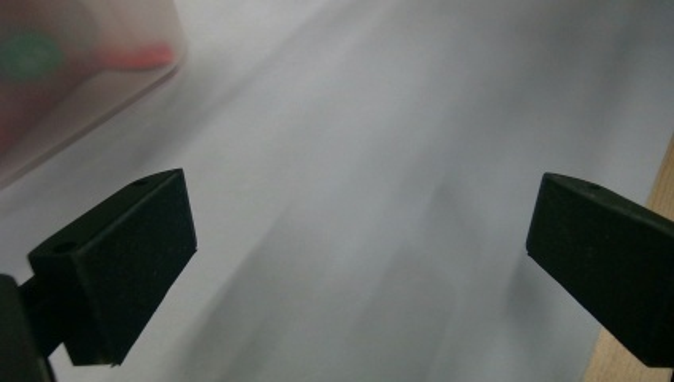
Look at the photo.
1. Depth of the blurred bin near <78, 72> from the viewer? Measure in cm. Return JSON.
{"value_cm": 12.8}
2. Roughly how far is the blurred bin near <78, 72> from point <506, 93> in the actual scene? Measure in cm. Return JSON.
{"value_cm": 17.7}
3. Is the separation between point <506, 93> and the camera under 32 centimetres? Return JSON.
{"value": true}
